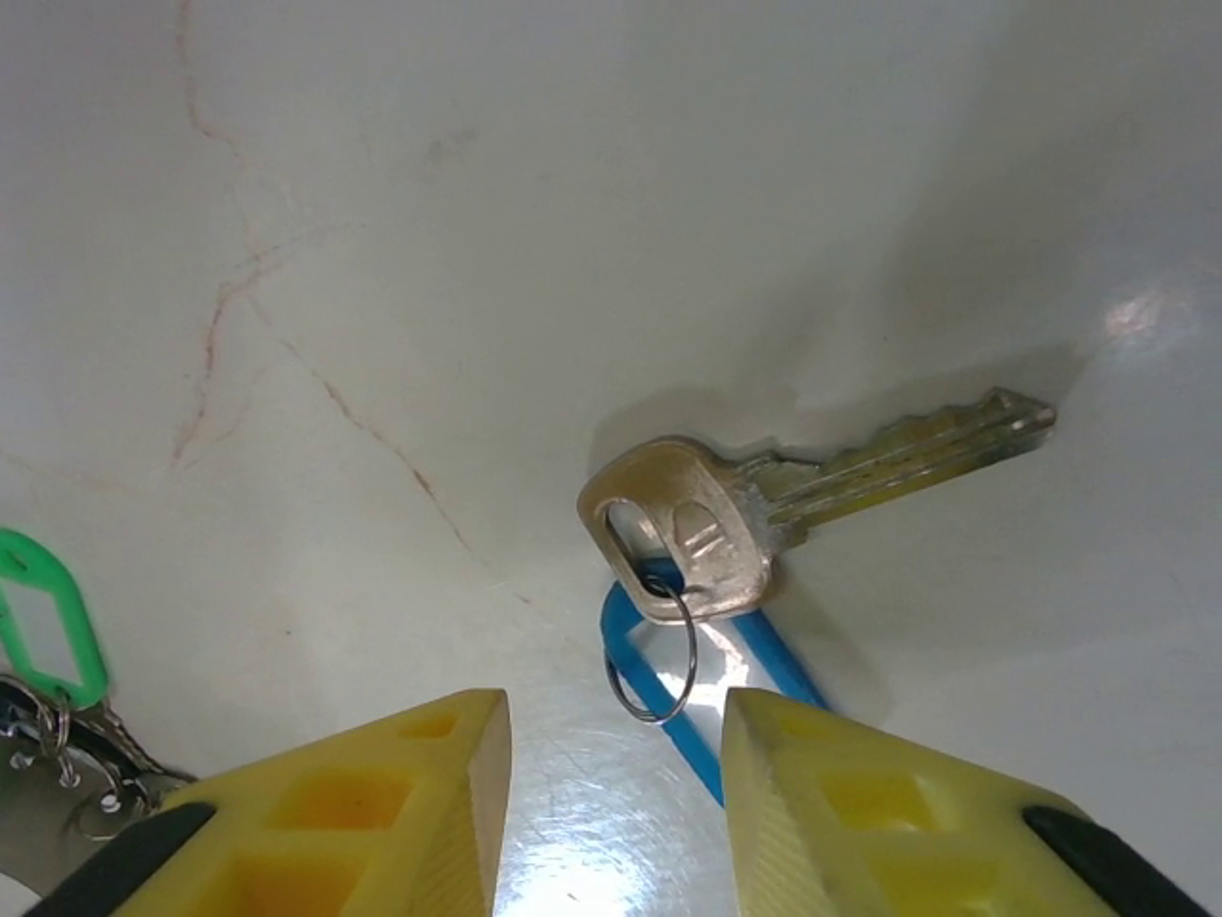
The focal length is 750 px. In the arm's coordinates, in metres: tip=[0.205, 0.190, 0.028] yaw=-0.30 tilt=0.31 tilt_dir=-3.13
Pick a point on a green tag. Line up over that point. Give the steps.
Green tag: at (41, 593)
Going straight down, the gripper lands at: (643, 656)
Error right in the picture ~ -0.127 m
Error up in the picture ~ -0.023 m (as if seen from straight overhead; perspective puts the point's pixel above the landing spot)
Picture right, in the arm's axes = (cos(yaw), sin(yaw)) = (cos(-0.30), sin(-0.30)) = (0.955, -0.296)
Picture up, in the arm's axes = (-sin(yaw), cos(yaw)) = (0.296, 0.955)
Move = error right * picture right + error up * picture up = -0.127 * (0.955, -0.296) + (-0.023) * (0.296, 0.955) = (-0.128, 0.016) m
Goal = tip + move = (0.205, 0.190) + (-0.128, 0.016) = (0.077, 0.206) m
Length of the move = sqrt((-0.128)**2 + 0.016**2) = 0.129 m
Lined up before the move (within 0.02 m)? 0.129 >= 0.02, so no
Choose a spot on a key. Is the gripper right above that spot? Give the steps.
Key: at (722, 516)
Going straight down, the gripper lands at: (643, 656)
Error right in the picture ~ 0.008 m
Error up in the picture ~ 0.024 m
Picture right, in the arm's axes = (cos(yaw), sin(yaw)) = (cos(-0.30), sin(-0.30)) = (0.955, -0.296)
Picture up, in the arm's axes = (-sin(yaw), cos(yaw)) = (0.296, 0.955)
Move = error right * picture right + error up * picture up = 0.008 * (0.955, -0.296) + 0.024 * (0.296, 0.955) = (0.015, 0.021) m
Goal = tip + move = (0.205, 0.190) + (0.015, 0.021) = (0.220, 0.211) m
Length of the move = sqrt(0.015**2 + 0.021**2) = 0.026 m
Lined up (within 0.02 m)? 0.026 >= 0.02, so no
